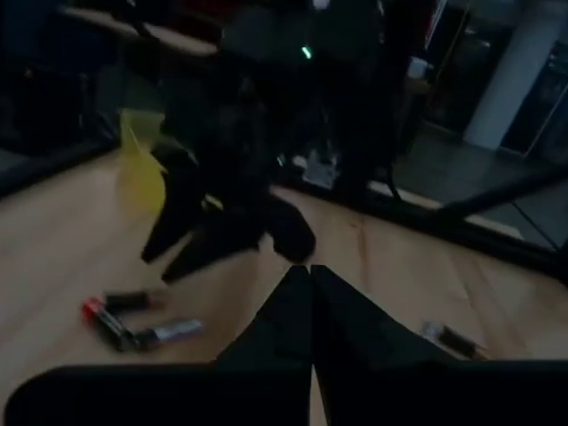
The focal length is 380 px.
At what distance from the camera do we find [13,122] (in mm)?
2215

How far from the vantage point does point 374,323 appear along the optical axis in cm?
7.0

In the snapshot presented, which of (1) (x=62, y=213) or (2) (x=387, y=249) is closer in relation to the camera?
(1) (x=62, y=213)

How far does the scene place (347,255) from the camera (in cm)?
48.6

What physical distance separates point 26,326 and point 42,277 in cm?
5.5

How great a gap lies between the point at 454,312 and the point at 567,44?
5303 mm

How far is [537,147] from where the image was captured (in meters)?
4.77

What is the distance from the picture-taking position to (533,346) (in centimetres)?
42.1

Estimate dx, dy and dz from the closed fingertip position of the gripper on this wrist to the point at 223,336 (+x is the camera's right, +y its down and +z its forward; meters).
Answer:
(-0.057, 0.080, 0.199)

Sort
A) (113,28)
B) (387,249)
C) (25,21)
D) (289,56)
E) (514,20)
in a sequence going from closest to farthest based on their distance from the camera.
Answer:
(289,56) → (387,249) → (25,21) → (113,28) → (514,20)

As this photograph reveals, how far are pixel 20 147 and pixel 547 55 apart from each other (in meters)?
5.25

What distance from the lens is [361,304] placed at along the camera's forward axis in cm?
7.8

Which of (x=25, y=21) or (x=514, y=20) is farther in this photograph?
(x=514, y=20)

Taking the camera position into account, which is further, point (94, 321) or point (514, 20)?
point (514, 20)

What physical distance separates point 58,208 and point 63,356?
0.663 ft

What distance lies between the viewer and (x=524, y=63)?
444.8 centimetres

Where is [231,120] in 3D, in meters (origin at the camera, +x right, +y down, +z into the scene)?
(-0.039, -0.068, 0.283)

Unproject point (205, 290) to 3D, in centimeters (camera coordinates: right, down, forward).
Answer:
(-7.3, 7.2, 35.3)

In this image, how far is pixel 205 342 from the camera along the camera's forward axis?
297mm

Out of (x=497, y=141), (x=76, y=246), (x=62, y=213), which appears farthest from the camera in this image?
(x=497, y=141)

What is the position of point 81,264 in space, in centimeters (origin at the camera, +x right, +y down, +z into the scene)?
(-18.1, 4.6, 33.5)

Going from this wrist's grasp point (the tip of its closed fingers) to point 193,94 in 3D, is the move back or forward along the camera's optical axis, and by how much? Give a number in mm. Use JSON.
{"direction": "forward", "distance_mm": 174}

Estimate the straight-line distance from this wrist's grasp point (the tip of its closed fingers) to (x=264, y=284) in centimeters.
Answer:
28.2

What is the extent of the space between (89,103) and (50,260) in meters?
2.29

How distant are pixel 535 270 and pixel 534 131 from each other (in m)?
5.01

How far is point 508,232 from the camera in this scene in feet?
2.22

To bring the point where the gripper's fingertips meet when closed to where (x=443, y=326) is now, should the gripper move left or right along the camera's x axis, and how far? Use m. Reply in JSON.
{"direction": "right", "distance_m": 0.156}
